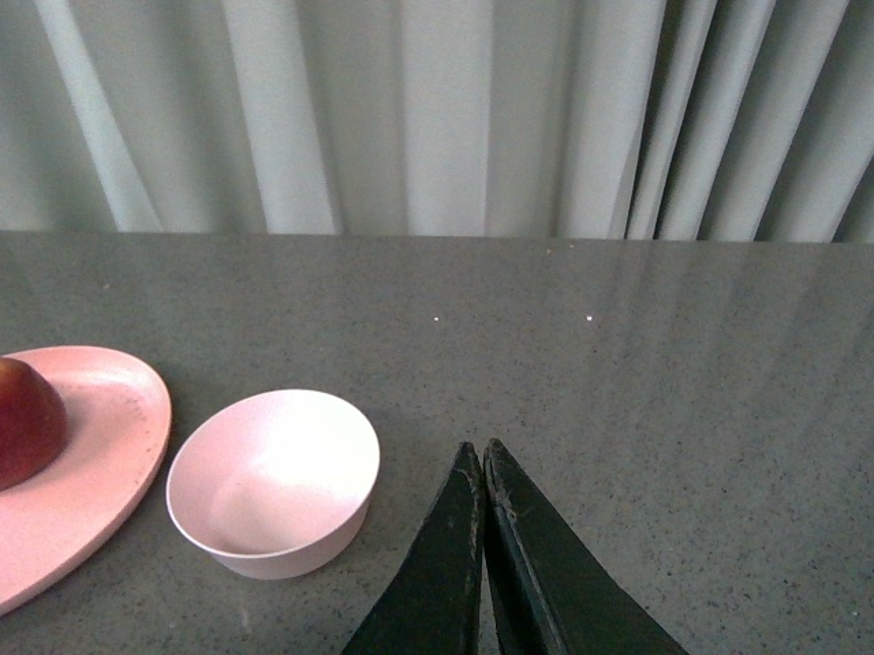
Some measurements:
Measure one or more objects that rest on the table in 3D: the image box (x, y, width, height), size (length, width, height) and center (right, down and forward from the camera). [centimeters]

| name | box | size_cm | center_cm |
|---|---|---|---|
| pink bowl | [167, 390, 213, 190] | [12.0, 11.6, 4.3] | [-9.3, 9.7, 33.3] |

